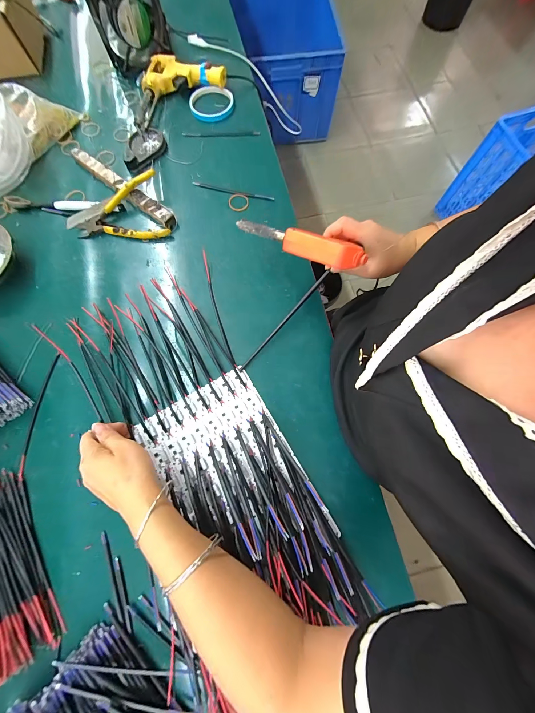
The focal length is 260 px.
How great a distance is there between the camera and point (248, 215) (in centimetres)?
43.9

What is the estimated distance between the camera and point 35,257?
41.5cm

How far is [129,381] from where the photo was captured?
0.365 metres

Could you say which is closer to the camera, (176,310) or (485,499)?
(485,499)

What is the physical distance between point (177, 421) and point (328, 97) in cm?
168.8

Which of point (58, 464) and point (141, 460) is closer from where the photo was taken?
point (141, 460)

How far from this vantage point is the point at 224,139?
1.549ft

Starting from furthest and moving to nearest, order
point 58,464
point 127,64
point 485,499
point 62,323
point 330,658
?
point 127,64, point 62,323, point 58,464, point 330,658, point 485,499

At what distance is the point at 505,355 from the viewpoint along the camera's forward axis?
0.155 metres

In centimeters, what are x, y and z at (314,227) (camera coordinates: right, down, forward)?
(24.6, -68.0, 136.2)

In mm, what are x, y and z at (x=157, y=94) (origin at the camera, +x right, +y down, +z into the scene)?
(-204, -485, 479)

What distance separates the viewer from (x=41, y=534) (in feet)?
1.027

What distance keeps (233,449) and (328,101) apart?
1708mm

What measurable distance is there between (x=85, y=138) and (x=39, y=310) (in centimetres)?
32.8

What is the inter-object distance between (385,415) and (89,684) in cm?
38.9

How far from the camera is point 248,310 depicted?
1.297 ft

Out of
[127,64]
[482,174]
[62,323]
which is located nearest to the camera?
[62,323]

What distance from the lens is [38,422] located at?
348 millimetres

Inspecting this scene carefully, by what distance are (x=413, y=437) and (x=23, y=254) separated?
1.925 feet

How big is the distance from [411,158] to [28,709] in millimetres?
2233

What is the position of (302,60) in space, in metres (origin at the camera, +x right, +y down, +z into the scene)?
(0.147, -1.252, 1.097)

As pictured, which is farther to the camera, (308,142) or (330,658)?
(308,142)

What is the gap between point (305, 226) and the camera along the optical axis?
137.0 centimetres
